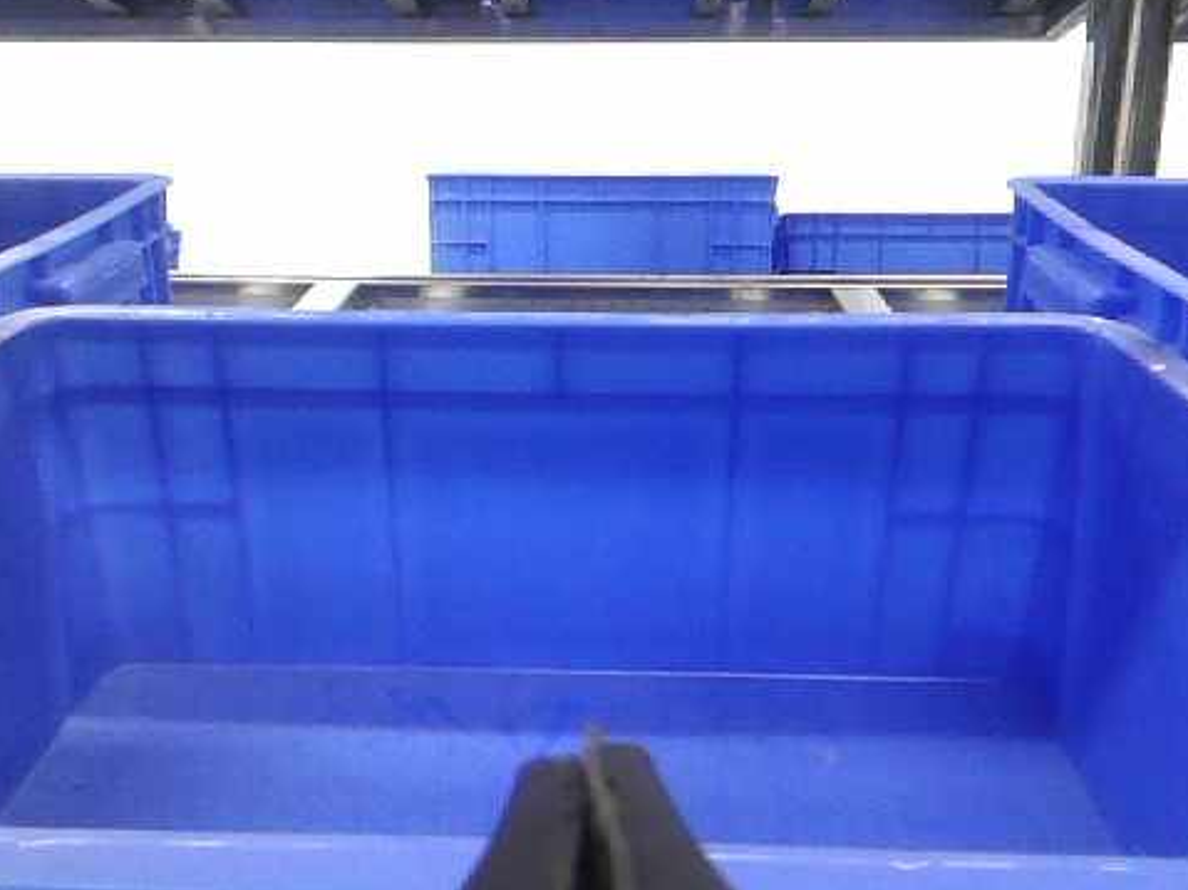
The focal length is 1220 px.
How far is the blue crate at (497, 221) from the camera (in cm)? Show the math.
True span: about 42.1 cm
Edge pixels: (432, 224), (772, 224)
Span in pixels = 772 - 432 = 340 px
Depth = focal length * true span / span in pixels = 1220 * 42.1 / 340 = 151.1 cm
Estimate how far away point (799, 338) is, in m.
0.469
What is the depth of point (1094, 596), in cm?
46.1
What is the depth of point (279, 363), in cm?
48.1
